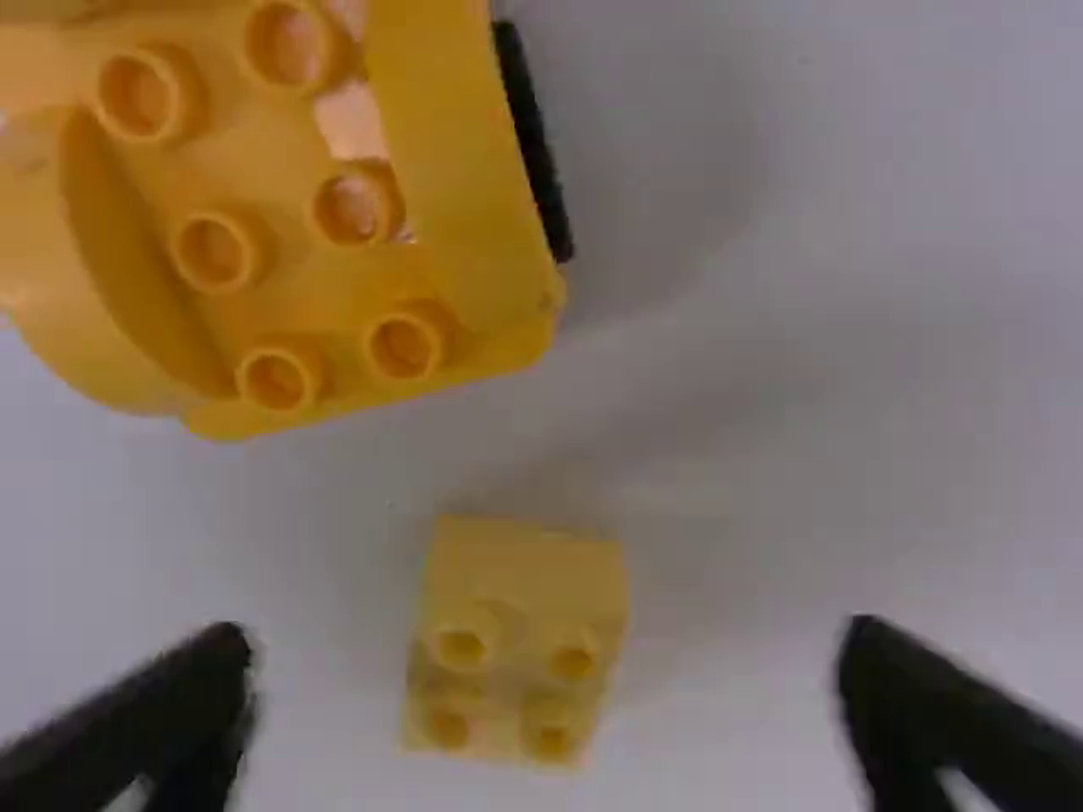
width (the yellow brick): 3.1 cm
